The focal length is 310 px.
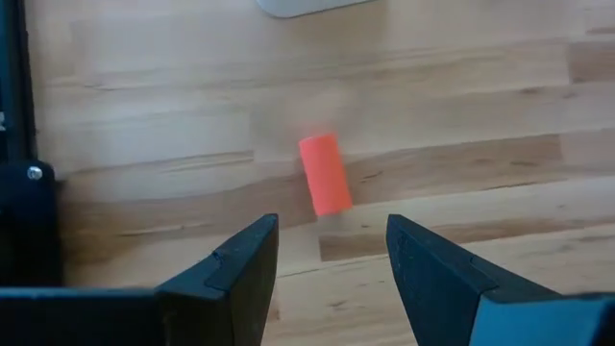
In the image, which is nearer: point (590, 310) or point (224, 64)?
point (590, 310)

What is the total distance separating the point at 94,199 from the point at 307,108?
192mm

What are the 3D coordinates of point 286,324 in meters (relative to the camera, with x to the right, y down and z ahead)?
(-0.019, 0.126, 0.262)

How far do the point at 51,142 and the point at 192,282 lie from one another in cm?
27.3

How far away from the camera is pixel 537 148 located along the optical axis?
11.07 inches

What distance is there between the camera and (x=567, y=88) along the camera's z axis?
11.22 inches

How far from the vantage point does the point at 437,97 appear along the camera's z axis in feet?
0.905

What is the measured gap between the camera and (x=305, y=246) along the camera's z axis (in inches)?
10.42

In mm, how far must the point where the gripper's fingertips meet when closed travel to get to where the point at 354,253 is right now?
167

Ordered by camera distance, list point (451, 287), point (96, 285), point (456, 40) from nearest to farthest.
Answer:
point (451, 287)
point (96, 285)
point (456, 40)

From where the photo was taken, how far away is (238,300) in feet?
0.198

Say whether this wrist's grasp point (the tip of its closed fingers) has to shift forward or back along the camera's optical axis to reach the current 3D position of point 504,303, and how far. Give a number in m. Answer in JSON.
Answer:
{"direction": "back", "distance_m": 0.055}

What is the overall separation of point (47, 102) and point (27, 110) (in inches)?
0.58

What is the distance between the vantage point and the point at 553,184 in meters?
0.281

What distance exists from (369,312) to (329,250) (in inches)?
2.54

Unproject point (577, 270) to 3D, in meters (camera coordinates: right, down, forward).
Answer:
(0.243, 0.086, 0.280)

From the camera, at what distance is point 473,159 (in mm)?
277

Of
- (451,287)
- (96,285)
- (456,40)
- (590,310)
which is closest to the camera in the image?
(590,310)

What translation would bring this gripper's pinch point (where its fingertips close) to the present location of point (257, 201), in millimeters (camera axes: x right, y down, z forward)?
(-55, 3, 153)

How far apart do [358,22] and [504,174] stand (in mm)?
188

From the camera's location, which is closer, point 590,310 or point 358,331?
point 590,310

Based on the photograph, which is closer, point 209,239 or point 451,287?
point 451,287

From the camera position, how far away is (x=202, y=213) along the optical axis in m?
0.260

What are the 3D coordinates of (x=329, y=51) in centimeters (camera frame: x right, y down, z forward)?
(1.7, -10.8, 27.0)

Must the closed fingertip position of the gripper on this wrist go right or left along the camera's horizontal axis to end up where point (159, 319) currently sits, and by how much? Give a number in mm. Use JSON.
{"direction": "left", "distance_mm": 27}

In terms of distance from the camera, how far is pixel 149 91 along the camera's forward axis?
259 mm

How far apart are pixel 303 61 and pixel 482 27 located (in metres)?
0.168
